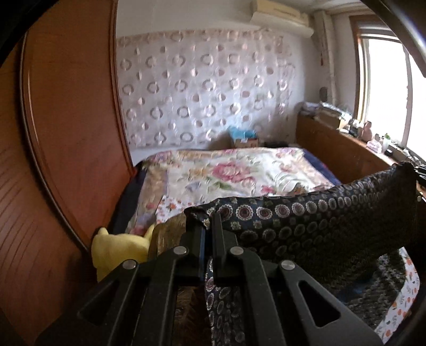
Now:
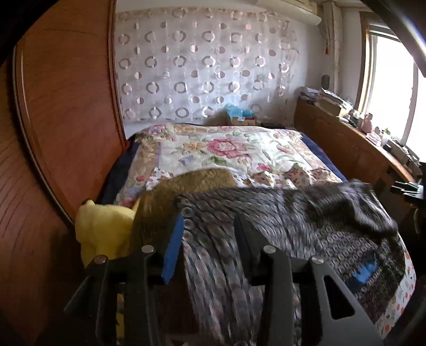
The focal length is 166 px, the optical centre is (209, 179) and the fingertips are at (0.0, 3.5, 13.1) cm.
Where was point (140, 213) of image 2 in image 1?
[154, 245]
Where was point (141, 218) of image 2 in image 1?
[156, 249]
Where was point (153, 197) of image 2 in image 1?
[165, 230]
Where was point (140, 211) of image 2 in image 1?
[154, 242]
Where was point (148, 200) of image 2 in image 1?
[161, 234]
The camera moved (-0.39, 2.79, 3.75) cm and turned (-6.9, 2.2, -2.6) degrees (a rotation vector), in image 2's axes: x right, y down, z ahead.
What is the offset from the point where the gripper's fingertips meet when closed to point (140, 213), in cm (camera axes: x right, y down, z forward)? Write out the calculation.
Match in image 1: (154, 245)
Lens distortion: too large to triangulate
Depth: about 25.1 cm
Right of the camera: about -11.3 cm
Down from the camera: about 5.7 cm
Offset = (right, down, depth) - fingertips = (-11.3, 5.7, 25.1) - (0.0, 3.5, 13.1) = (-11.3, 2.2, 12.0) cm
Between the fingers? no
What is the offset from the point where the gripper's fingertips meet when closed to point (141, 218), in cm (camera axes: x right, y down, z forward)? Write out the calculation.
Match in image 1: (156, 249)
Lens distortion: too large to triangulate
Depth: about 24.3 cm
Right of the camera: about -10.8 cm
Down from the camera: about 6.2 cm
Offset = (right, down, depth) - fingertips = (-10.8, 6.2, 24.3) - (0.0, 3.5, 13.1) = (-10.8, 2.7, 11.2) cm
Between the fingers? no
